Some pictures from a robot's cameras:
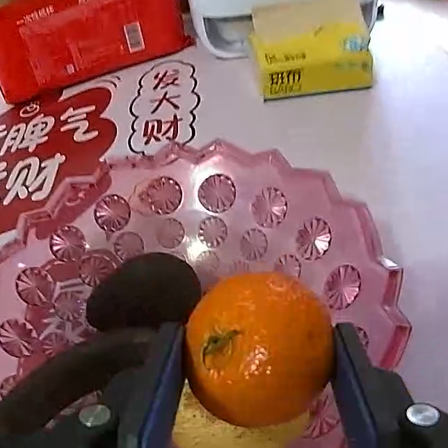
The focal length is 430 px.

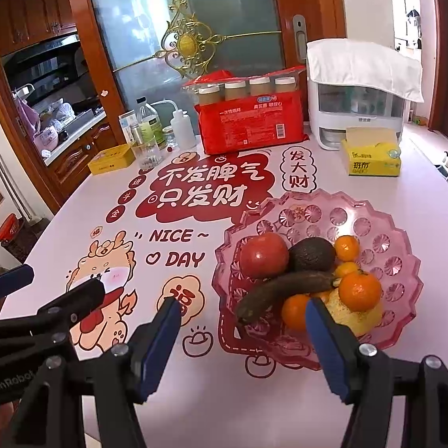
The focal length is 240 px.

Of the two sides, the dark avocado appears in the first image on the left.
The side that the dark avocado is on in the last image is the right.
